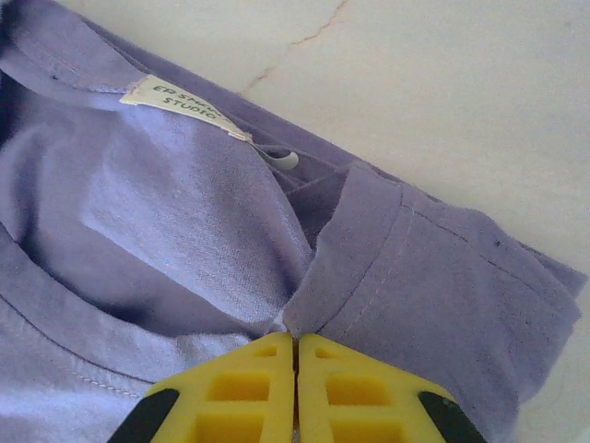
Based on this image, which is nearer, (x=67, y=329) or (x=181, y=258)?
(x=181, y=258)

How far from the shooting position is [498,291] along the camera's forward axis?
10.8 centimetres

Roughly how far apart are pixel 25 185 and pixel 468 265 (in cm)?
17.4

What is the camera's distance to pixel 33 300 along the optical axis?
144 millimetres

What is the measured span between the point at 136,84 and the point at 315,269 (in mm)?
92

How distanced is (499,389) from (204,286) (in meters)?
0.09

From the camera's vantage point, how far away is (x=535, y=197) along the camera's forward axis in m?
0.12

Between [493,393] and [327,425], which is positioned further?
[493,393]

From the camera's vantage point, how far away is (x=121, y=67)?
136mm

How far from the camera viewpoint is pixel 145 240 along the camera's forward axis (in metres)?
0.12

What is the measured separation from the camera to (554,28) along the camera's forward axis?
121mm

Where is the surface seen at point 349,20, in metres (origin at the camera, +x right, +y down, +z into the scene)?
(0.021, -0.076, 0.136)

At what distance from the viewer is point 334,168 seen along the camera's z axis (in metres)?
0.13

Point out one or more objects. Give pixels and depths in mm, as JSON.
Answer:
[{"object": "inside-out t-shirt", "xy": [184, 231], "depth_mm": 109}, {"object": "white sewn label", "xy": [175, 100], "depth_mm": 113}]

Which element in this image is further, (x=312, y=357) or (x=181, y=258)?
(x=181, y=258)

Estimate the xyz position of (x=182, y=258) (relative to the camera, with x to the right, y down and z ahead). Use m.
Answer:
(-0.034, 0.011, 0.110)

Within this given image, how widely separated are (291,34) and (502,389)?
142 millimetres

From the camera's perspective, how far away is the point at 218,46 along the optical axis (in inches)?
5.87
